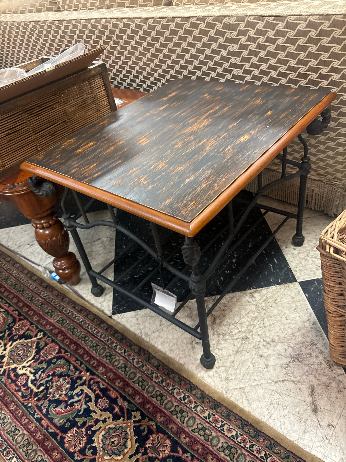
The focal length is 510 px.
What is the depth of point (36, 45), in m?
2.46
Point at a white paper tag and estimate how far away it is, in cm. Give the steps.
Position in the image: (163, 298)
Edge pixels: (151, 286), (175, 308)
Size in the image = sqrt((175 - 151)**2 + (308 - 286)**2) = 33 px
Physical size ~ 10.0 cm
Depth = focal length * physical size / size in the image = 510 * 10.0 / 33 = 154.5 cm
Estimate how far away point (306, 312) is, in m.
1.67
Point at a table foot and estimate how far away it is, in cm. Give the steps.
Position in the image: (68, 268)
Edge pixels: (62, 257), (76, 285)
Size in the image = sqrt((76 - 62)**2 + (285 - 257)**2) = 31 px
Physical size ~ 11.7 cm
Depth = focal length * physical size / size in the image = 510 * 11.7 / 31 = 192.5 cm
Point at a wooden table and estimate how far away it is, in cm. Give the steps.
Position in the image: (185, 164)
Edge pixels: (65, 215), (335, 95)
Size in the image = sqrt((335 - 65)**2 + (215 - 95)**2) = 295 px
Physical size ~ 85.0 cm
Depth = focal length * physical size / size in the image = 510 * 85.0 / 295 = 146.9 cm
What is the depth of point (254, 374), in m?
1.54
